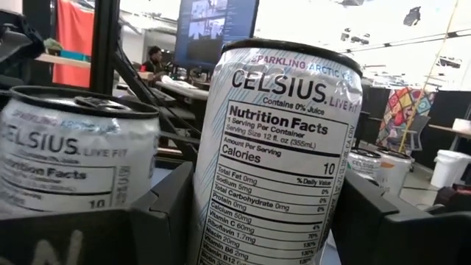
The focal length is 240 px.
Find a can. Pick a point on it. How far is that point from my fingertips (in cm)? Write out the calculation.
Where the fingertips would meet: pixel (261, 173), depth ≈ 10.9 cm
Can: pixel (283, 107), depth ≈ 7.0 cm
Forward = object depth − fingertip depth = 7.0 − 10.9 = -3.9 cm
Right of the fingertips ≈ 0.3 cm
Down from the fingertips ≈ -2.6 cm
Distance = √(forward² + right² + down²) = √((-3.9)² + 0.3² + (-2.6)²) = 4.7 cm
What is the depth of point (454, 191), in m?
2.409
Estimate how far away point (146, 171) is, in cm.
10.7
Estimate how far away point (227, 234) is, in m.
0.075
